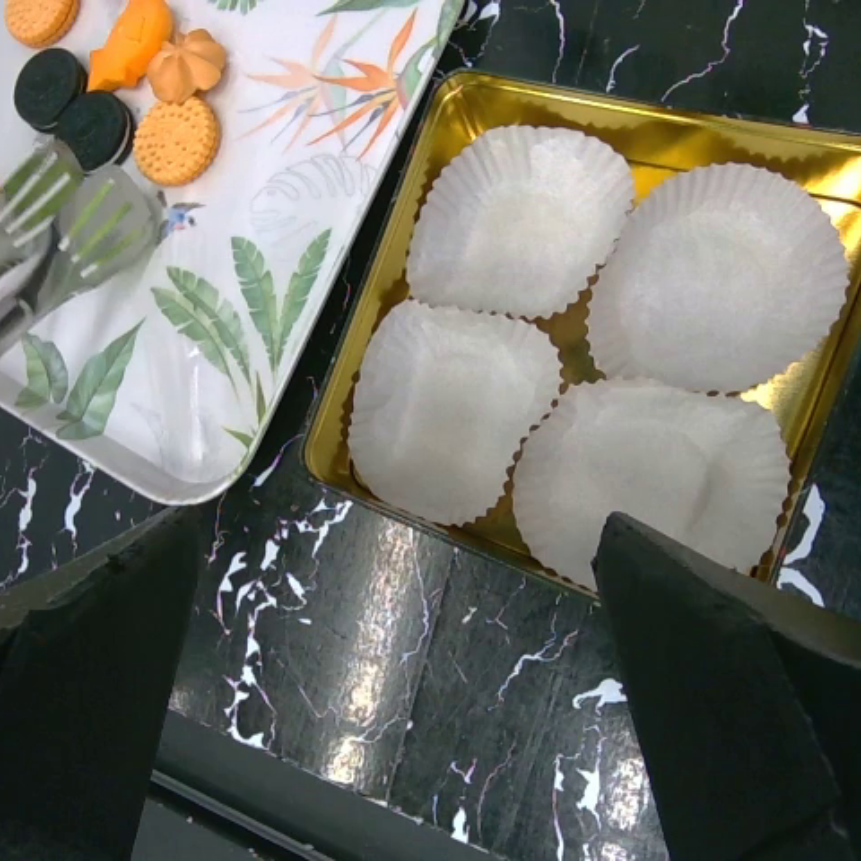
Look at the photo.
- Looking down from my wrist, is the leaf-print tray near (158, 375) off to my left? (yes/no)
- yes
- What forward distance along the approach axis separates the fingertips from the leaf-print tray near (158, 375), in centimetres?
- About 17.6 centimetres, forward only.
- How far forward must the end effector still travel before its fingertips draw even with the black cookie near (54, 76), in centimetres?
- 32.3 centimetres from the fingertips.
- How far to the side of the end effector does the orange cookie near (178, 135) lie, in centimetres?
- Maybe 10.9 centimetres to the left.
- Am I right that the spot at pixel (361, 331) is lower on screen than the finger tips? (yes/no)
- No.
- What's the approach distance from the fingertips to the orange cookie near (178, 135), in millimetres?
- Approximately 267 millimetres.
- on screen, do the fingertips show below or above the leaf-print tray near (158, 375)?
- In the photo, the fingertips are below the leaf-print tray near (158, 375).
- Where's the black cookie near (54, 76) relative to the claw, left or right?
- Left.
